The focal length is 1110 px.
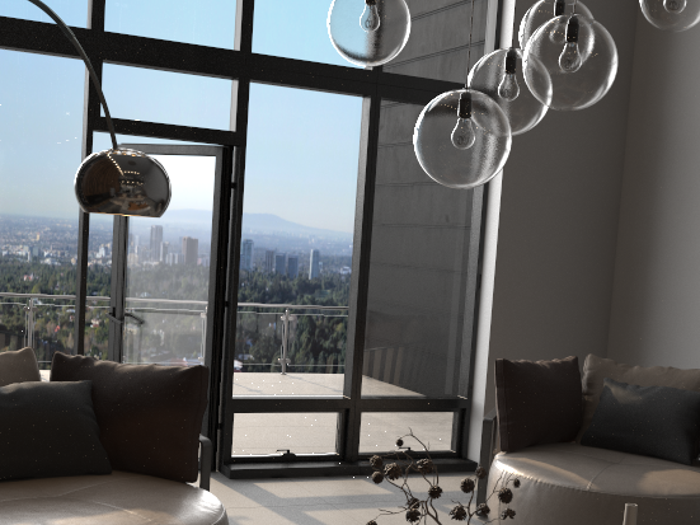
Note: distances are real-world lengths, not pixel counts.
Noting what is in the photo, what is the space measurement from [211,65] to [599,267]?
2925mm

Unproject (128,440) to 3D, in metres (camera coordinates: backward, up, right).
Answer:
(-4.69, -0.75, -0.93)

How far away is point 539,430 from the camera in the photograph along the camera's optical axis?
5988 mm

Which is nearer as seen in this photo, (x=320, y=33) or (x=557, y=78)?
(x=557, y=78)

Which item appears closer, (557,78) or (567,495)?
(557,78)

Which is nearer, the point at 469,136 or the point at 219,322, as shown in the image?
the point at 469,136

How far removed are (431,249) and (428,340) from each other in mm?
597

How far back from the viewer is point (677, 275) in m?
7.02

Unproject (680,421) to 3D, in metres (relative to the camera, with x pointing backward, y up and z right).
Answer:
(-5.80, -0.84, 1.75)

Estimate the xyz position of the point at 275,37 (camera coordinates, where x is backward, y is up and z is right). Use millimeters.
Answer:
(-6844, 1341, -446)

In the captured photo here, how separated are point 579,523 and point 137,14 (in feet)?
12.3

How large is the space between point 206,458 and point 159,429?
27cm

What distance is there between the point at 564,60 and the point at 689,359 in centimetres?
455

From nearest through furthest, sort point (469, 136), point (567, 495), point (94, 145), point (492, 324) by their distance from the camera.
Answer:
1. point (469, 136)
2. point (567, 495)
3. point (492, 324)
4. point (94, 145)

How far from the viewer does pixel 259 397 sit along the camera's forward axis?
684cm

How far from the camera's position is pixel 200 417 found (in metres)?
4.74

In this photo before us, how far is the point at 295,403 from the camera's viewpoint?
688 cm

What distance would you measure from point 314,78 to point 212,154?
2.53 ft

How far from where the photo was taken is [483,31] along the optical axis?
7.42m

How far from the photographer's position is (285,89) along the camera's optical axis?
6.88 meters

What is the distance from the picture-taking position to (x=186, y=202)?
272 inches

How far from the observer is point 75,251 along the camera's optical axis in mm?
6415

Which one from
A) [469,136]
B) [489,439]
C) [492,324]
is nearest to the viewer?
[469,136]
